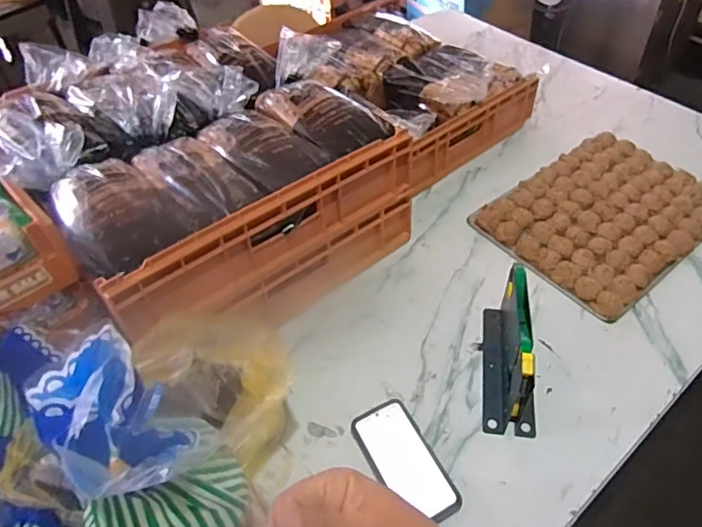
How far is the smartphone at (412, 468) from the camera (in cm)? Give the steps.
Opposite edges: (370, 409), (440, 521)
Actual size parallel to the image plane ≈ 17.2 cm
Apparent size = √((440 − 370)² + (521 − 409)²) = 132 px
Focal length ≈ 530 px
Depth = focal length × actual size ÷ apparent size = 530 × 17.2 ÷ 132 = 69.1 cm
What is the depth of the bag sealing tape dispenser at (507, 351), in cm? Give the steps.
Opposite edges: (514, 263), (518, 437)
Actual size parallel to the image plane ≈ 24.6 cm
Apparent size = √((518 − 514)² + (437 − 263)²) = 174 px
Depth = focal length × actual size ÷ apparent size = 530 × 24.6 ÷ 174 = 74.9 cm
